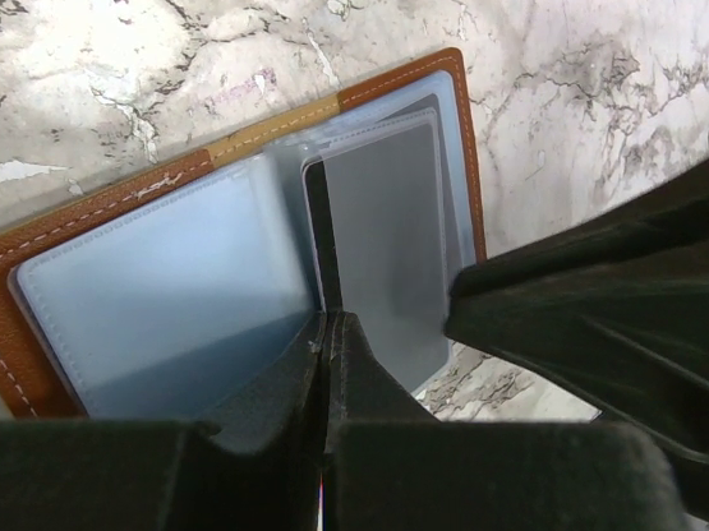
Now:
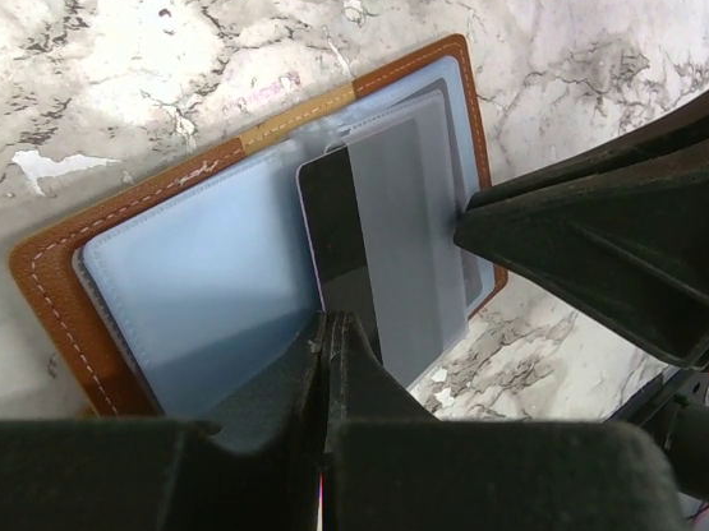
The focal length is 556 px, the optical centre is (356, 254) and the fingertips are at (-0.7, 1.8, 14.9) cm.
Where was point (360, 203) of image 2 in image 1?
[335, 219]
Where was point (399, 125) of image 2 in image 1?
[385, 139]
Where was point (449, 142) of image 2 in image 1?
[440, 166]
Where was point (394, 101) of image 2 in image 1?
[381, 116]
